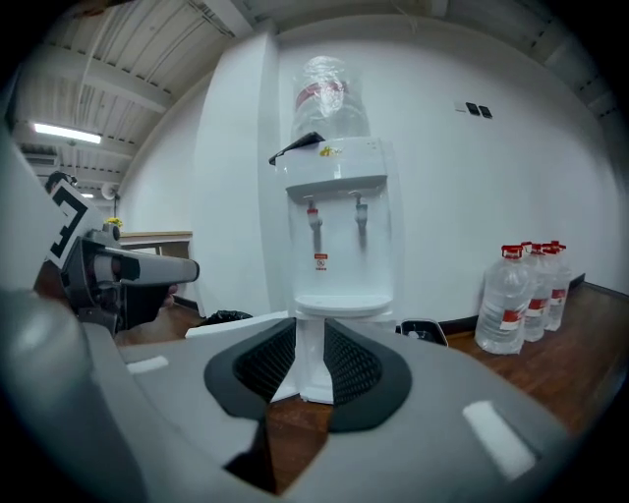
Input: I want to know how far the dispenser at pixel x=338, y=256 is from point x=221, y=313. Tell me briefly.
Output: Close to 60.6 cm.
Input: what depth is the dispenser at pixel x=338, y=256 at
Tell me briefly.
Output: 36.0 cm from the camera.
Input: Determine whether point x=420, y=179 is located at a distance greater than 24 cm from the camera.
Output: Yes
Input: Work out how far point x=309, y=109 is from point x=388, y=218. Tell me briefly.
Output: Close to 40.1 cm.
Input: Okay, point x=266, y=306 versus point x=388, y=218: which one's closer to the camera? Tell me briefly.
Output: Closer: point x=388, y=218
Input: distance camera point x=221, y=313
Tell me briefly.
Output: It's roughly 58.1 cm from the lens.
Input: Looking at this photo, what's the depth of point x=326, y=134? Tell me briefly.
Output: Estimated at 35.1 cm.
Input: Tell me the distance from the viewpoint to point x=446, y=286. Tell me briefly.
Output: 57.4 cm, roughly.
